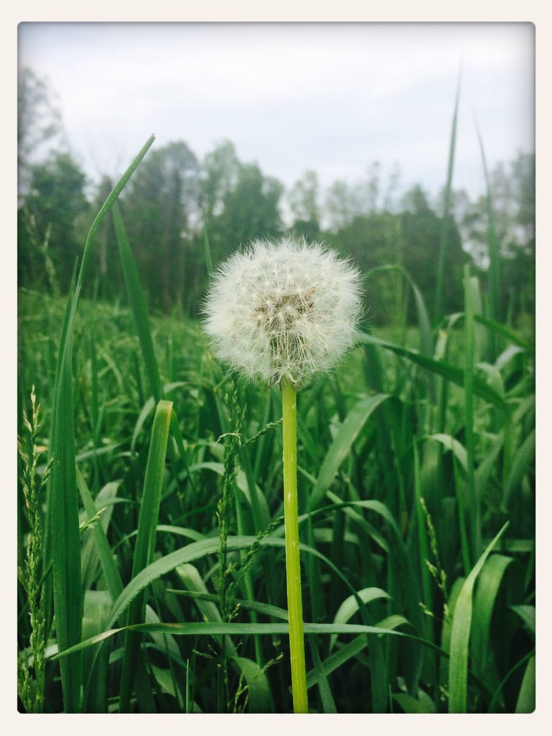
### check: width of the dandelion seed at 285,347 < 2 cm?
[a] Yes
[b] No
[b]

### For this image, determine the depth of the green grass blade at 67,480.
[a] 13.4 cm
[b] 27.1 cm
[b]

